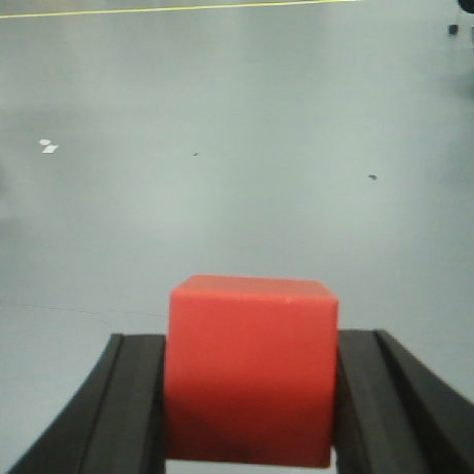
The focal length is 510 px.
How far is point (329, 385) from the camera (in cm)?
10.3
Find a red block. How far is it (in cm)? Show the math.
Position in the image: (250, 349)
Opposite edges: (166, 365), (335, 375)
Size in pixels = sqrt((335 - 166)^2 + (375 - 365)^2) = 169 px
Actual size: about 3.4 cm
Distance = focal length * actual size / size in pixels = 510 * 3.4 / 169 = 10.3 cm
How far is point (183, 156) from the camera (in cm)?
210.7
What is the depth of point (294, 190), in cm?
182.4
